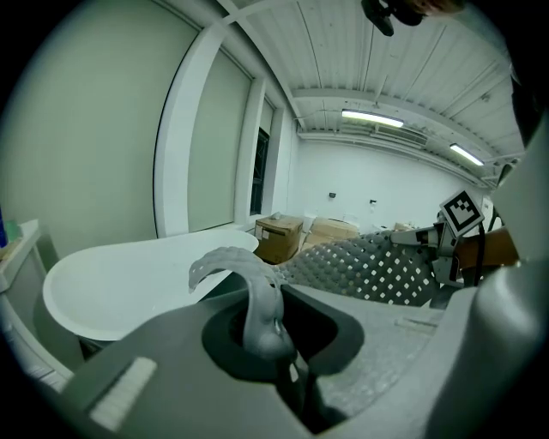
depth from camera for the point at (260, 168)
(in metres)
2.22 m
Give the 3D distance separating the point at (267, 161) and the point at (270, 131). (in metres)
0.57 m
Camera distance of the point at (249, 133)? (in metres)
1.41 m
